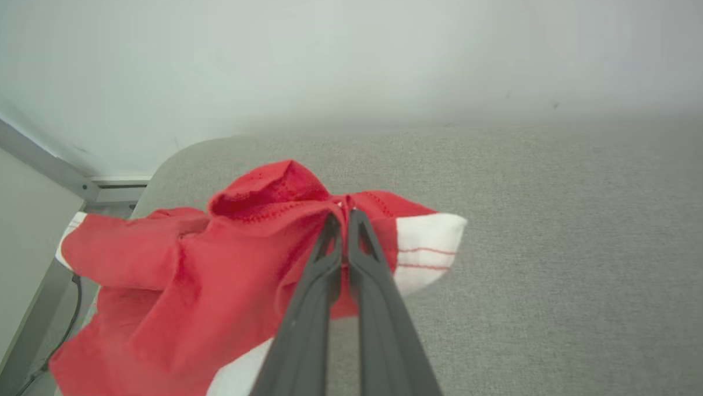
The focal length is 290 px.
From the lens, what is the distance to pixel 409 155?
321mm

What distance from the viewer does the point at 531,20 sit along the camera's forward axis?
35.0 centimetres

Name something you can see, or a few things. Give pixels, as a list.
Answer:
- red garment (202,267)

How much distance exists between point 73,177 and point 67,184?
2.1 centimetres

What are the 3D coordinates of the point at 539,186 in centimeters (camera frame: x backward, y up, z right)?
(-27.9, 1.1, 18.1)

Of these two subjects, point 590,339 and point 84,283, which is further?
point 84,283

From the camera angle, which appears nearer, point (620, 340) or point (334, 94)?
point (620, 340)

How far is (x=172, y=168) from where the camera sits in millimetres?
367

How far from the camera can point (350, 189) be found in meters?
0.297

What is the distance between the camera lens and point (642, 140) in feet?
1.008

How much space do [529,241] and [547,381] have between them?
4.12 inches

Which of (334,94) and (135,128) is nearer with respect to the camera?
(334,94)

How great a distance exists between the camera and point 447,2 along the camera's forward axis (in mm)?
337

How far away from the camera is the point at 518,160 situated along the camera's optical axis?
0.985 ft

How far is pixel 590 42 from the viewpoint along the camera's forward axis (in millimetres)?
370

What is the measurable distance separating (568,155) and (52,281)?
101.3 cm

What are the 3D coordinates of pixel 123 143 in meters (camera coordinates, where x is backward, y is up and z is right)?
(-0.584, 0.118, -0.493)

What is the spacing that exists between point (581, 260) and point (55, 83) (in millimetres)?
786
